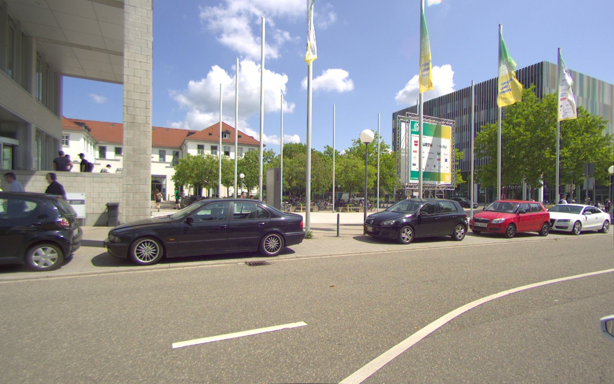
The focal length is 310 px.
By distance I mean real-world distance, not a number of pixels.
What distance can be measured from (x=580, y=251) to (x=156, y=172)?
49391 mm

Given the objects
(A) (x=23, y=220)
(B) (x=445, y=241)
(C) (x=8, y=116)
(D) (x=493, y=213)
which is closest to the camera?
(A) (x=23, y=220)

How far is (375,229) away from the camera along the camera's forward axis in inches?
419

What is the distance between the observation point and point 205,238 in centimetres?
720

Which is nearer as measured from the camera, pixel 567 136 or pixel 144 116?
pixel 144 116

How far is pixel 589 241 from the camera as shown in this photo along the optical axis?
11379mm

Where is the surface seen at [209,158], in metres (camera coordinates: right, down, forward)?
(-8.86, -3.03, 27.90)

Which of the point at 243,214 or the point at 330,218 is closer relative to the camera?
the point at 243,214

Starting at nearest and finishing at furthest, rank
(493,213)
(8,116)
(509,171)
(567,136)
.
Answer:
(493,213) < (8,116) < (567,136) < (509,171)

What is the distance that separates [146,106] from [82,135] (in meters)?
57.8

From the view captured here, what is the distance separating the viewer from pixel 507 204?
14.9 meters

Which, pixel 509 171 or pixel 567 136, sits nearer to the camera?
pixel 567 136

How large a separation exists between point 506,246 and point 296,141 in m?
71.2

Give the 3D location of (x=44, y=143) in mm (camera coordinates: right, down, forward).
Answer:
(-16548, -3048, 19699)

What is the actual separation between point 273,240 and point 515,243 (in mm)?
8501

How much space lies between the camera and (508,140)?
29673mm

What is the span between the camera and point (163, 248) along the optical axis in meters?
7.03

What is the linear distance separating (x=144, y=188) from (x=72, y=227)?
6.57 feet

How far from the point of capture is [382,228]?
34.3ft

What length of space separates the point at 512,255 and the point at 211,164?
2453cm

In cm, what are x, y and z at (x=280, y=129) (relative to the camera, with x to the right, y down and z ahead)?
(-259, -557, 2798)

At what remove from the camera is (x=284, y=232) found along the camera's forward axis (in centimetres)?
816

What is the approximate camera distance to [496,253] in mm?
8462
